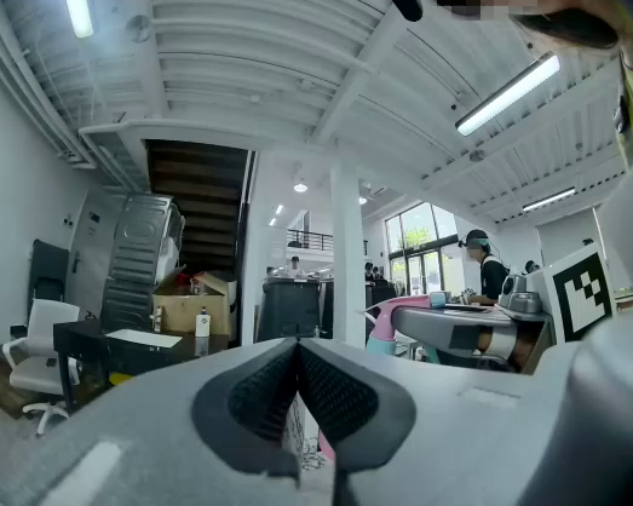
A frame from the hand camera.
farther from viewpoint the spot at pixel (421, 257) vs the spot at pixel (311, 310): The spot at pixel (421, 257).
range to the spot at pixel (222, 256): 9.5 feet.
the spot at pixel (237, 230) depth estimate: 8.3 feet.
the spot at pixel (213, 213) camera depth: 7.4 feet.
